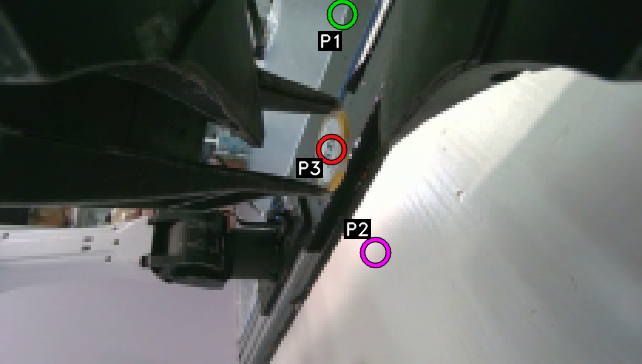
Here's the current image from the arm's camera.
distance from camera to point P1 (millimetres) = 333
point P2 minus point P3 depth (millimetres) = 81
